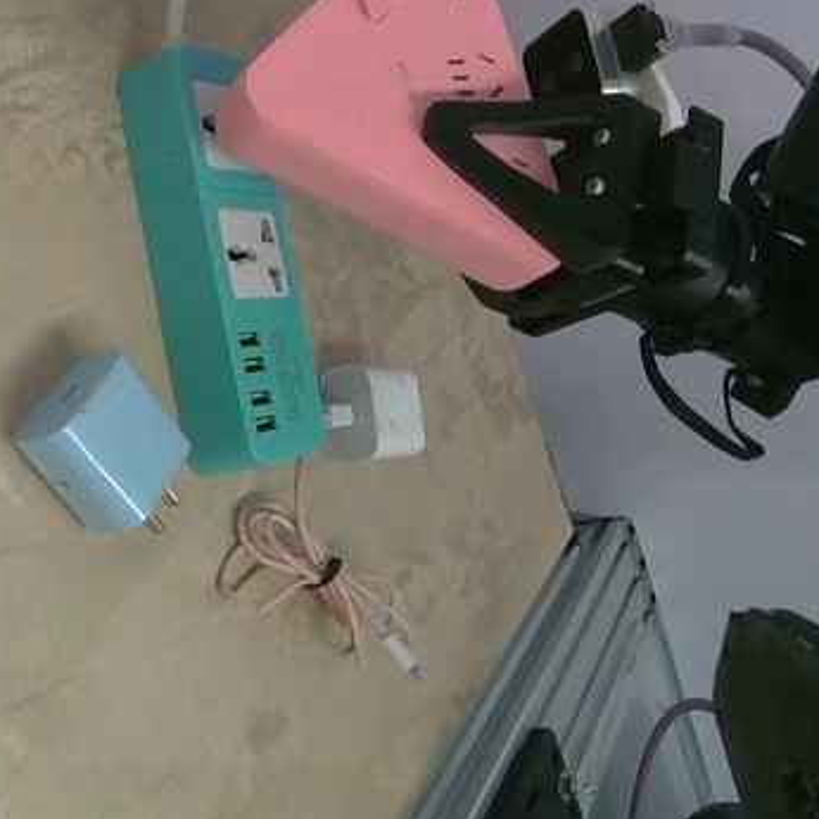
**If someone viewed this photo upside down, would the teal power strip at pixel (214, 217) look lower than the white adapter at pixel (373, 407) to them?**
yes

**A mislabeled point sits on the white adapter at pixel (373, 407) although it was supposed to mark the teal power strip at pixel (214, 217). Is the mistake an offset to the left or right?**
right

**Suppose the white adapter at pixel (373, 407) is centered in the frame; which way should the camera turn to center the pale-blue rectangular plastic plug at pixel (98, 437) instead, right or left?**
left

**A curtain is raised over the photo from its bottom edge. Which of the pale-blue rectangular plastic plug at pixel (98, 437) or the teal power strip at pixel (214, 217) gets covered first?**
the pale-blue rectangular plastic plug

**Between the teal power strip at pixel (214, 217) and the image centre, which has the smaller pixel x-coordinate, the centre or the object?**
the object

